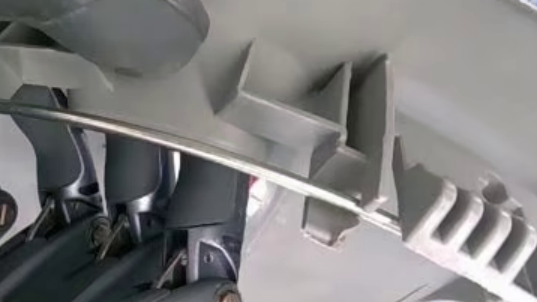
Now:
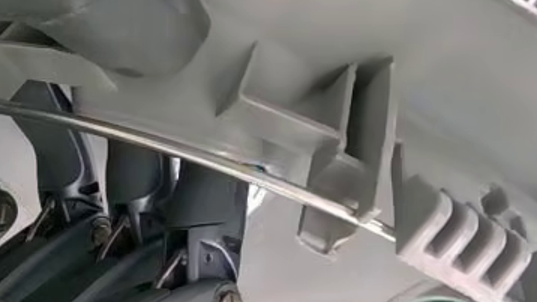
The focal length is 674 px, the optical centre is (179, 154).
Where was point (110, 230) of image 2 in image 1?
[109, 230]
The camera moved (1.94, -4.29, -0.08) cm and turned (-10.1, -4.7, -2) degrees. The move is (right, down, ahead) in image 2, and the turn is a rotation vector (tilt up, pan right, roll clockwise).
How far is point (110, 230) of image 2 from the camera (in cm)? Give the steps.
In image 1: (109, 230)
Lens distortion: small
Without the rotation = (109, 230) rotated by (10.1, 4.7, 2) degrees = (164, 109)
Parallax in y = 109 - 230 = -121 px
Pixels from centre = 109 - 154 = -45 px
Depth = (focal length × move down - pixels from centre × move ahead) / parallax = (674 × (-4.29) - (-45) × (-0.08)) / (-121) = (-2891.46 - 3.6) / (-121) = -2895.06 / (-121) = 23.9 cm
